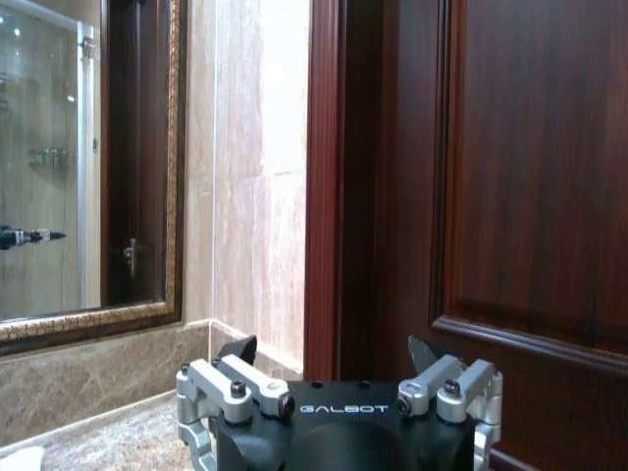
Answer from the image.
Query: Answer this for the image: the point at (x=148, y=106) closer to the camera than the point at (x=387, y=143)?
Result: No.
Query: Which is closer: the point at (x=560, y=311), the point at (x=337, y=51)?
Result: The point at (x=560, y=311).
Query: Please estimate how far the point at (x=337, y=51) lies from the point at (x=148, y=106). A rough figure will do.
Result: 117cm.
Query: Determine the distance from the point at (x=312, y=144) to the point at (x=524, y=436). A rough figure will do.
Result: 46cm.
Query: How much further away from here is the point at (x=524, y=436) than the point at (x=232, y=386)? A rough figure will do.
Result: 31cm.
